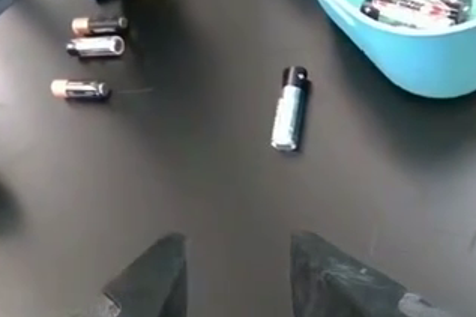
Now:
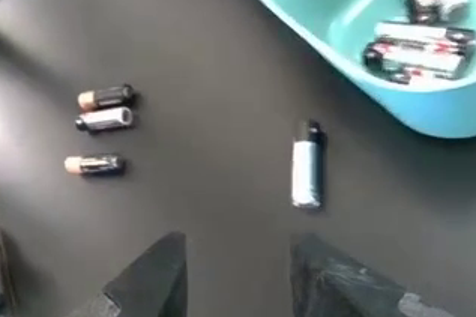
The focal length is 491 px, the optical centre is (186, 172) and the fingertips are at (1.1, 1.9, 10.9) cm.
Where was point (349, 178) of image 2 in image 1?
[328, 128]
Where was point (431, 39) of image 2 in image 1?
[428, 2]
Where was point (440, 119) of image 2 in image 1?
[421, 72]
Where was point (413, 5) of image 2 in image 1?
out of view
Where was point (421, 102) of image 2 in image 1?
[407, 49]
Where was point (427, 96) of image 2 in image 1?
[414, 41]
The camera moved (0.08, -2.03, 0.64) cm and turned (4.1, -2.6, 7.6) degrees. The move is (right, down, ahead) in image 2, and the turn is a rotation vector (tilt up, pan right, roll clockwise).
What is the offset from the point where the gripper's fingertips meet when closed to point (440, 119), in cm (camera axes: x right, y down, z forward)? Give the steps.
Same point in image 1: (421, 72)
Lens distortion: small
Without the rotation = (421, 72) rotated by (-4.1, 2.6, -7.6) degrees = (432, 74)
Shift in y = 74 - 119 = -45 px
Pixels from centre = 74 - 172 = -98 px
Depth = (focal length * move down - pixels from centre * move ahead) / shift = (491 * (-2.03) - (-98) * 0.64) / (-45) = (-996.73 - (-62.72)) / (-45) = -934.01 / (-45) = 20.8 cm
Right of the camera: about 10.9 cm
Down from the camera: about -2.3 cm
Offset = (right, down, depth) - fingertips = (10.9, -2.3, 20.8) - (1.1, 1.9, 10.9) = (9.8, -4.2, 9.9) cm
If I closed now, would that point be between the fingertips? no
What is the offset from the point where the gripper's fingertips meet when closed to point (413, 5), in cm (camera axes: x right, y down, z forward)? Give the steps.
Same point in image 1: out of view, so can't triangulate
Depth: about 26.4 cm
Right of the camera: about 12.4 cm
Down from the camera: about -9.1 cm
Offset = (right, down, depth) - fingertips = (12.4, -9.1, 26.4) - (1.1, 1.9, 10.9) = (11.3, -11.0, 15.5) cm
If I closed now, would that point be between the fingertips? no
